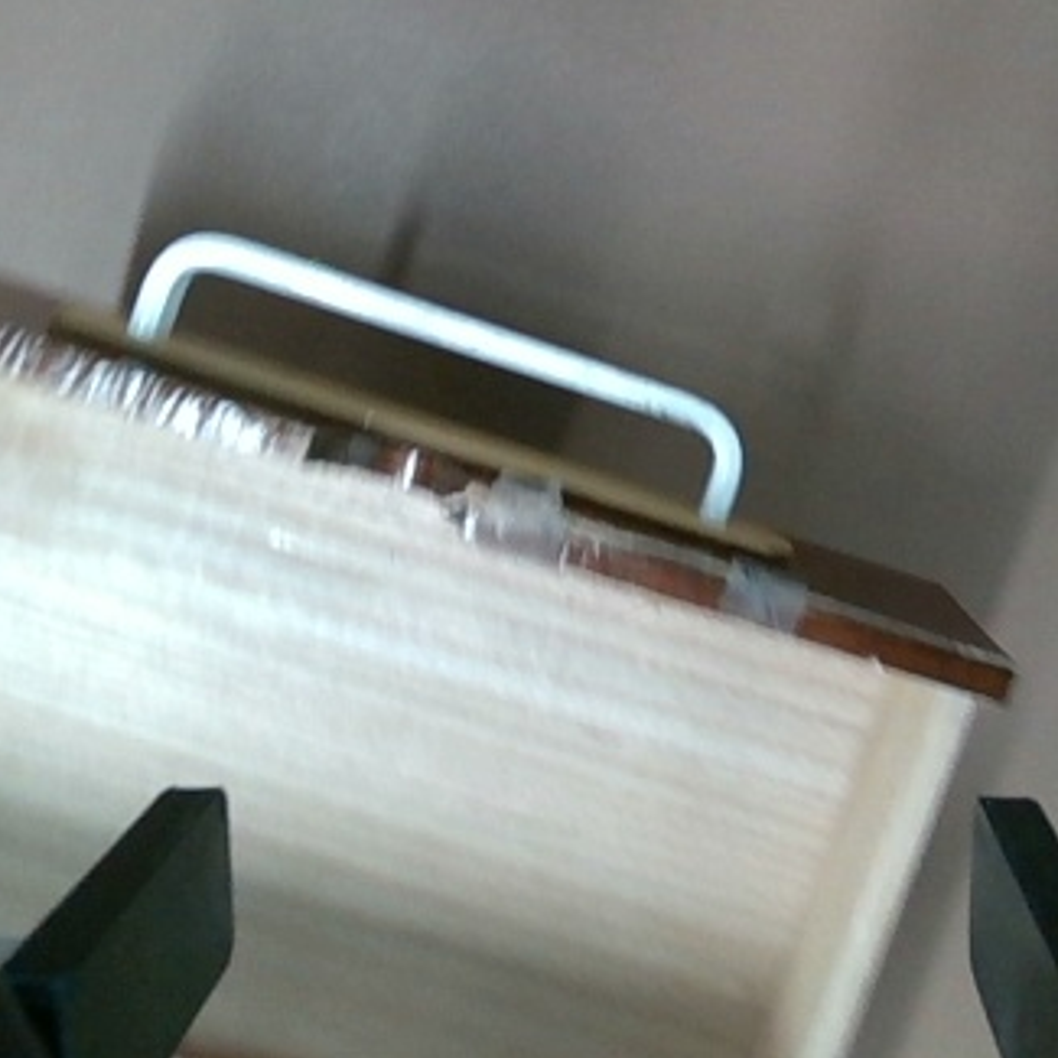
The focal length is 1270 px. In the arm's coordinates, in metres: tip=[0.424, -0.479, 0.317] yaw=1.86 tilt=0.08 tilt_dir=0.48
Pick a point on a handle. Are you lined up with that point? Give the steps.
Handle: pixel (222, 255)
Spot straight below the gripper: (644, 375)
Offset right in the picture ≈ -0.126 m
Offset up in the picture ≈ 0.057 m
Picture right, in the arm's axes = (cos(yaw), sin(yaw)) = (cos(1.86), sin(1.86)) = (-0.285, 0.958)
Picture up, in the arm's axes = (-sin(yaw), cos(yaw)) = (-0.958, -0.285)
Move = offset right × picture right + offset up × picture up = -0.126 × (-0.285, 0.958) + 0.057 × (-0.958, -0.285) = (-0.019, -0.137) m
New position = tip + move = (0.424, -0.479) + (-0.019, -0.137) = (0.405, -0.616) m
Length of the move = √((-0.019)² + (-0.137)²) = 0.138 m
Lined up (within 0.02 m)? 0.138 ≥ 0.02, so no
